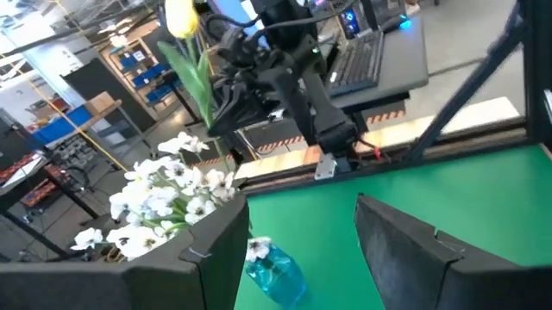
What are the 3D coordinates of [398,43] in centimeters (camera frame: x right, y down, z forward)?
(44.5, -42.3, 102.6)

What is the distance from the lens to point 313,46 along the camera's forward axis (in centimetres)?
41.8

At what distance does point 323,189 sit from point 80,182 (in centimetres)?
324.7

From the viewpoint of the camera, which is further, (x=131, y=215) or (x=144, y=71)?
(x=144, y=71)

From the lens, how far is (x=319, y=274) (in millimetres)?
509

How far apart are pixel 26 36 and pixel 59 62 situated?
0.530 m

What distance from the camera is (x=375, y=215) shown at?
8.8 centimetres

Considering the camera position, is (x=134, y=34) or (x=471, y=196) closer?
(x=471, y=196)

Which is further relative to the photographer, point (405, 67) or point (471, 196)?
point (405, 67)

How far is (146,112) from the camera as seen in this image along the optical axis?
16.913ft

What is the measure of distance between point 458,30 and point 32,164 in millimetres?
4639

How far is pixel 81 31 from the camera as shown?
4.886 m

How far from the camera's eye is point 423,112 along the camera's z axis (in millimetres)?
2263

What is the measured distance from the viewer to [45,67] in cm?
474.2

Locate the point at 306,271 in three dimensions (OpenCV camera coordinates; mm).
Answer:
(53, 215, 524)

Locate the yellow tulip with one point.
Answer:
[179,17]

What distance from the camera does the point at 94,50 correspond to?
197.70 inches

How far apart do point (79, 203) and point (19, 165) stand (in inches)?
27.30
